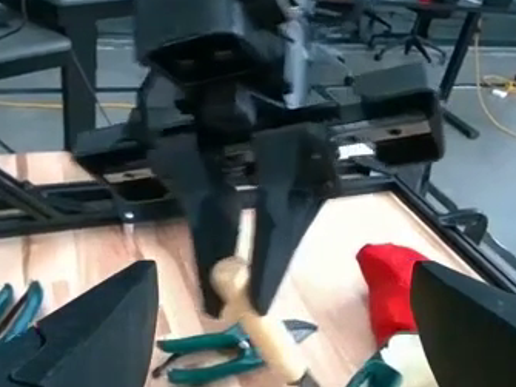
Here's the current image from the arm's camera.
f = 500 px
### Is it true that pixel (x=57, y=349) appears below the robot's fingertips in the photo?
yes

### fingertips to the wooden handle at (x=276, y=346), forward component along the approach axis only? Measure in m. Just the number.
0.097

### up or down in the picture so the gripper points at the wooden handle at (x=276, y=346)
down

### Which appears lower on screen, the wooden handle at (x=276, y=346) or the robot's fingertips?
the wooden handle at (x=276, y=346)

